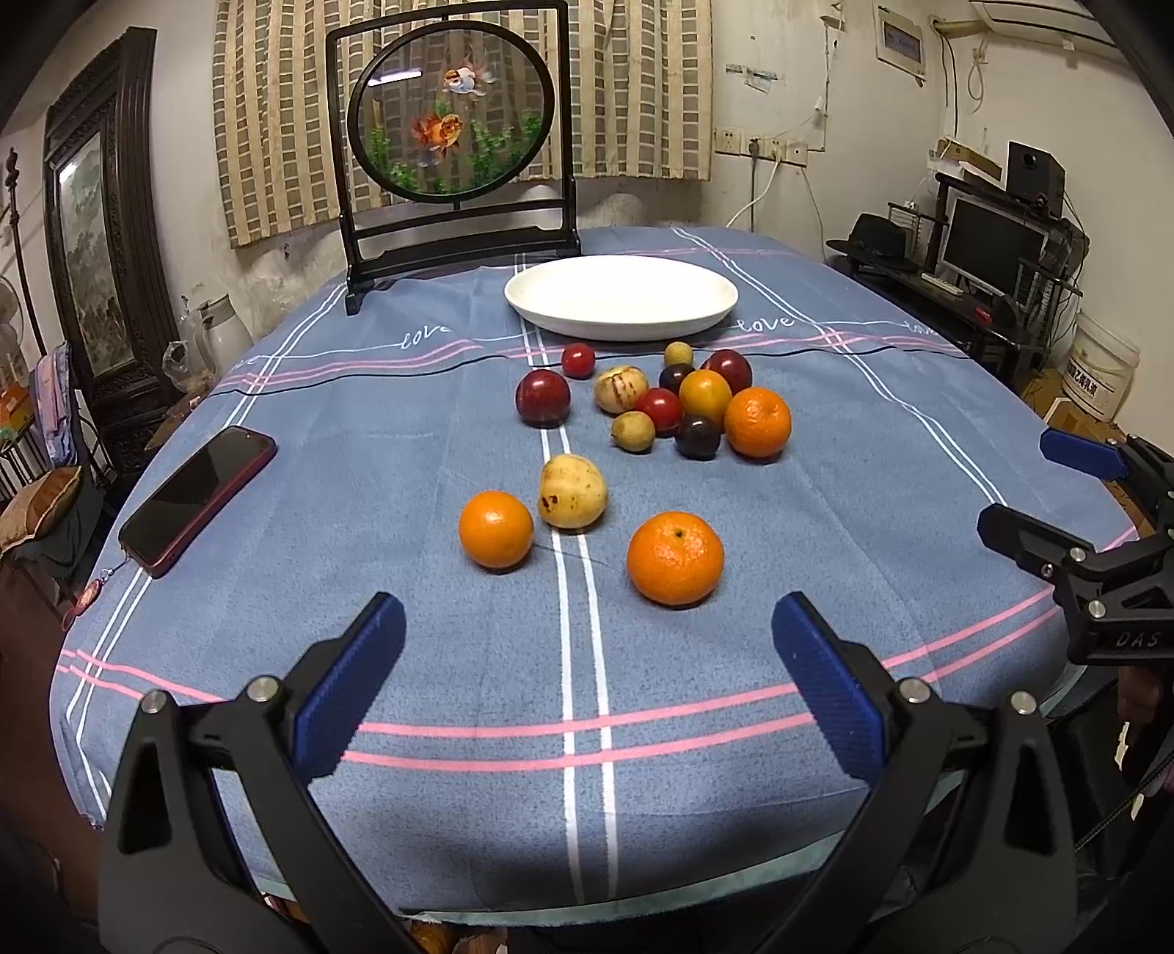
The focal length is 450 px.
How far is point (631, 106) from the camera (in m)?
0.883
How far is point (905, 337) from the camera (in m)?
0.426
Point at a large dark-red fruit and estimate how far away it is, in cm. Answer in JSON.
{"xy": [544, 392], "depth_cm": 29.9}
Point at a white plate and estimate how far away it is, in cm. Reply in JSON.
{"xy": [588, 296], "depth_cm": 51.0}
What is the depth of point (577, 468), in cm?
22.9
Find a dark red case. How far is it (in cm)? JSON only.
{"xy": [266, 455], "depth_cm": 29.3}
